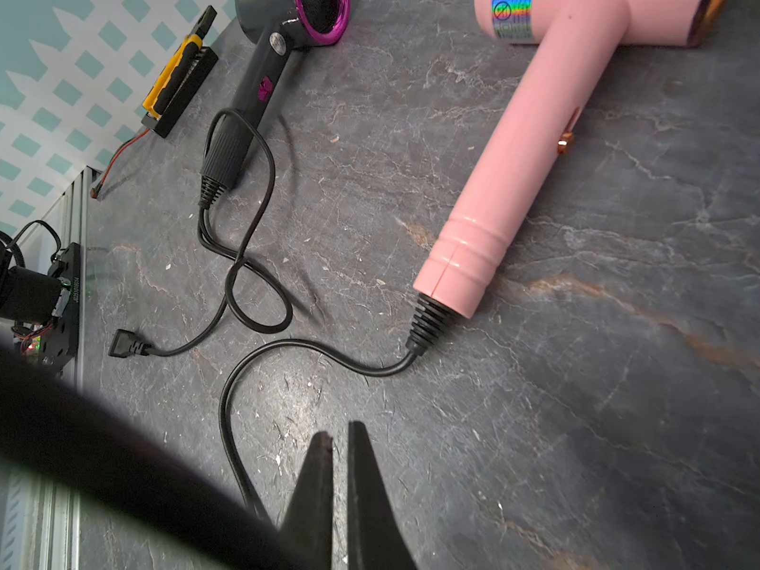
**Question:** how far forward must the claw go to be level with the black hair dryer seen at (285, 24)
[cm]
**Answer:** 32.4 cm.

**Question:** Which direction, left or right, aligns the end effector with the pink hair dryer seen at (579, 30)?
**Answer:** Right.

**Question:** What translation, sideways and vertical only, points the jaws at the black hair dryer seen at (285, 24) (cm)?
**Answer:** Left 5.1 cm, up 15.5 cm.

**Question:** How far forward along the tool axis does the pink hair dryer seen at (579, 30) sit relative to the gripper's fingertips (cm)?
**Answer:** 13.2 cm.

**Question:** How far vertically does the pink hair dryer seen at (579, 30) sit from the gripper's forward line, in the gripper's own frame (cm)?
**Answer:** Up 11.9 cm.

